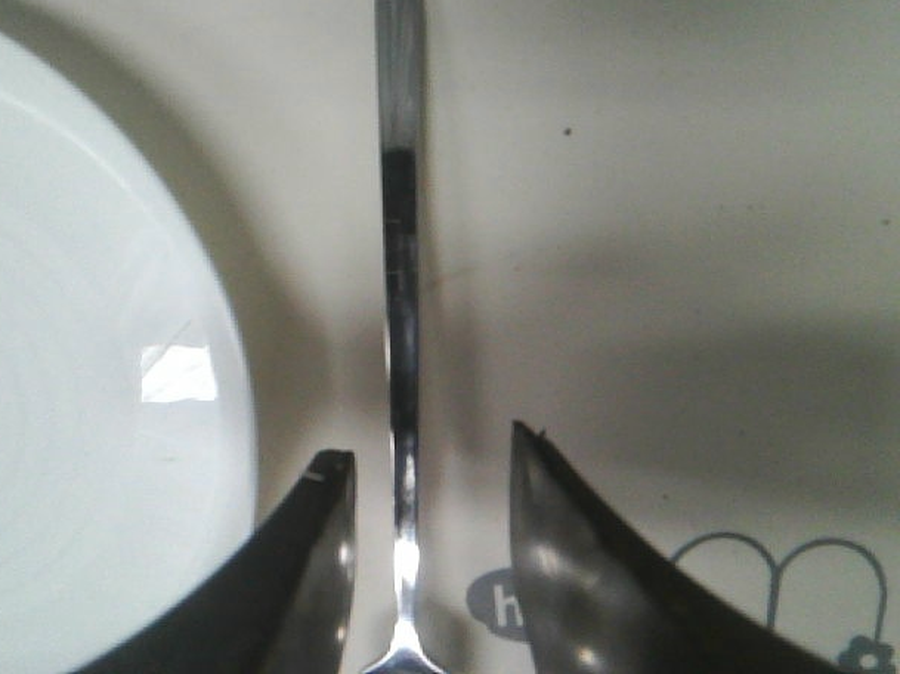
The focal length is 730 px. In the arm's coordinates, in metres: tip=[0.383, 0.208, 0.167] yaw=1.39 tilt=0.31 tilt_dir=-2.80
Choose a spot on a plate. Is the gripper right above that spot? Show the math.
Plate: at (107, 445)
Going straight down, the gripper lands at: (470, 426)
Error right in the image ≈ -0.083 m
Error up in the image ≈ -0.003 m
Image right, in the arm's axes = (cos(yaw), sin(yaw)) = (cos(1.39), sin(1.39)) = (0.180, 0.984)
Image up, in the arm's axes = (-sin(yaw), cos(yaw)) = (-0.984, 0.180)
Move = error right · image right + error up · image up = -0.083 · (0.180, 0.984) + (-0.003) · (-0.984, 0.180) = (-0.012, -0.082) m
New position = tip + move = (0.383, 0.208) + (-0.012, -0.082) = (0.371, 0.126) m
Length of the move = √((-0.012)² + (-0.082)²) = 0.083 m
Lined up (within 0.02 m)? 0.083 ≥ 0.02, so no
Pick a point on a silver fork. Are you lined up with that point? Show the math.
Silver fork: at (399, 2)
Going straight down, the gripper lands at: (470, 426)
Error right in the image ≈ -0.012 m
Error up in the image ≈ 0.090 m
Image right, in the arm's axes = (cos(yaw), sin(yaw)) = (cos(1.39), sin(1.39)) = (0.180, 0.984)
Image up, in the arm's axes = (-sin(yaw), cos(yaw)) = (-0.984, 0.180)
Move = error right · image right + error up · image up = -0.012 · (0.180, 0.984) + 0.090 · (-0.984, 0.180) = (-0.091, 0.004) m
New position = tip + move = (0.383, 0.208) + (-0.091, 0.004) = (0.292, 0.212) m
Length of the move = √((-0.091)² + 0.004²) = 0.091 m
Lined up (within 0.02 m)? 0.091 ≥ 0.02, so no
